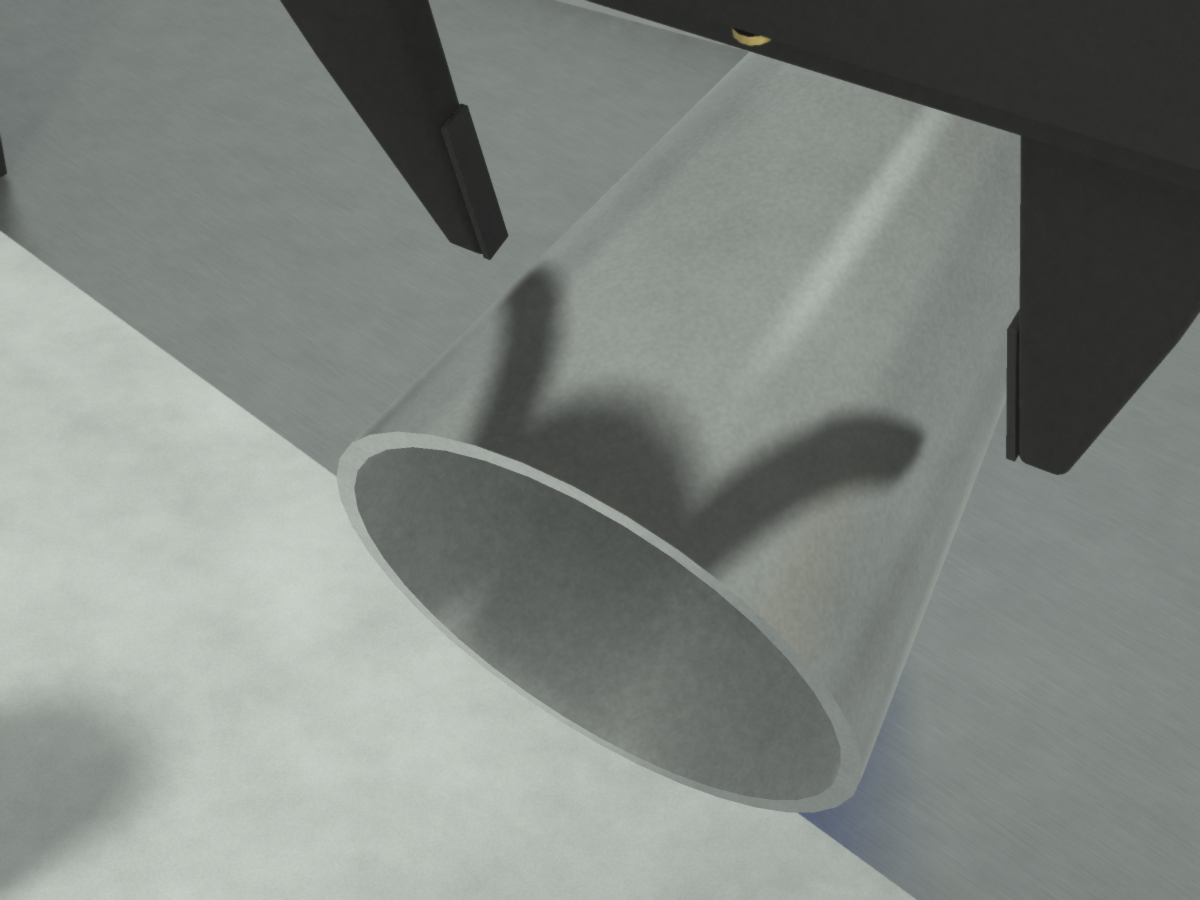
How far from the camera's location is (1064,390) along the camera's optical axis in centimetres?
24.0

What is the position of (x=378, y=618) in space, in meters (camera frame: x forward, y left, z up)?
(0.692, 0.078, -0.059)

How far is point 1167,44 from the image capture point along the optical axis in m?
0.171

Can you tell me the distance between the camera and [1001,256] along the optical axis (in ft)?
0.902

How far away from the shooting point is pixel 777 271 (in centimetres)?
25.6

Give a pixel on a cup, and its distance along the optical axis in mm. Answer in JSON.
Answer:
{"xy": [724, 428], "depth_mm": 242}

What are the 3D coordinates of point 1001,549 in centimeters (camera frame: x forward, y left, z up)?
(196.9, -40.2, -10.0)

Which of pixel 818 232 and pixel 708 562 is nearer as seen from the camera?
pixel 708 562

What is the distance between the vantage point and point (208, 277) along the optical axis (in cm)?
239.9

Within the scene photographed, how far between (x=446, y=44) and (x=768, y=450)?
2.832 metres

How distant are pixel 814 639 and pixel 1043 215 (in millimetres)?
59

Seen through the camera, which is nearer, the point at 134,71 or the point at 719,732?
the point at 719,732

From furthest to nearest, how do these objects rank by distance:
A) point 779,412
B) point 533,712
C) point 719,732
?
1. point 533,712
2. point 719,732
3. point 779,412

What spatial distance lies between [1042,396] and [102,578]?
1.717ft

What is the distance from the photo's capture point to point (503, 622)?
306mm

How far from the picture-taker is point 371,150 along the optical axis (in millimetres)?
2692

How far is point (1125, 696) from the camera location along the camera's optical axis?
5.873ft

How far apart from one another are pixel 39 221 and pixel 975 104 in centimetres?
244.8
